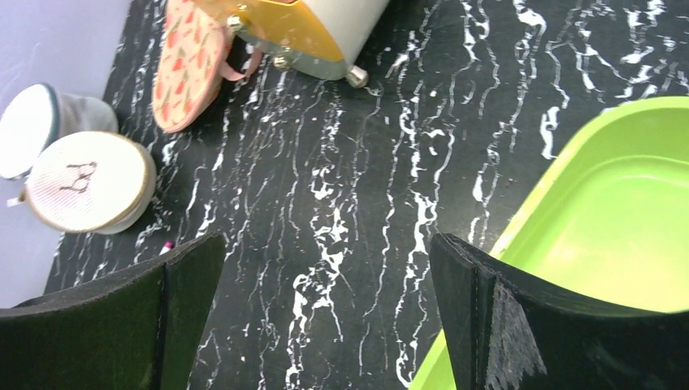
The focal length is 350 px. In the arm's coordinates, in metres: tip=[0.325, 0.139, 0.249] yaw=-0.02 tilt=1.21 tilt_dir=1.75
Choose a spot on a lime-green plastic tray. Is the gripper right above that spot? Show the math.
Lime-green plastic tray: at (594, 236)
Spot straight below the gripper: (444, 273)
Error right in the picture ≈ 0.131 m
Error up in the picture ≈ 0.025 m
Picture right, in the arm's axes = (cos(yaw), sin(yaw)) = (cos(-0.02), sin(-0.02)) = (1.000, -0.020)
Picture up, in the arm's axes = (-sin(yaw), cos(yaw)) = (0.020, 1.000)
Move = error right * picture right + error up * picture up = 0.131 * (1.000, -0.020) + 0.025 * (0.020, 1.000) = (0.132, 0.022) m
Goal = tip + move = (0.325, 0.139) + (0.132, 0.022) = (0.457, 0.161) m
Distance to move = sqrt(0.132^2 + 0.022^2) = 0.134 m
Lined up (within 0.02 m)? 0.134 >= 0.02, so no
